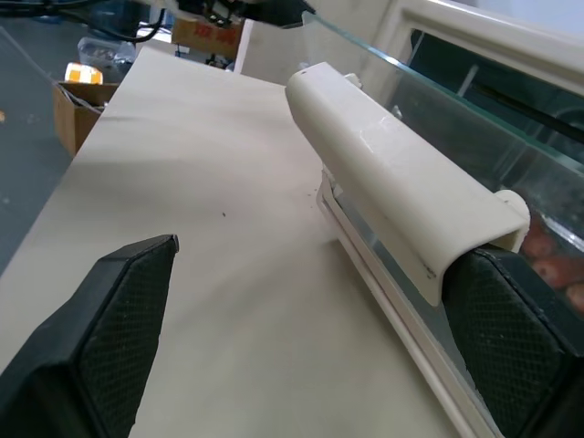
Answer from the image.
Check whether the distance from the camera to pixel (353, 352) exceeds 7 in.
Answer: Yep.
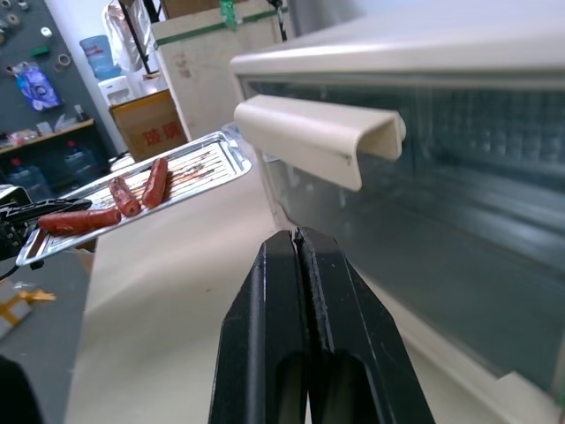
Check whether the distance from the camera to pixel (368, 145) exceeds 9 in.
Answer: Nope.
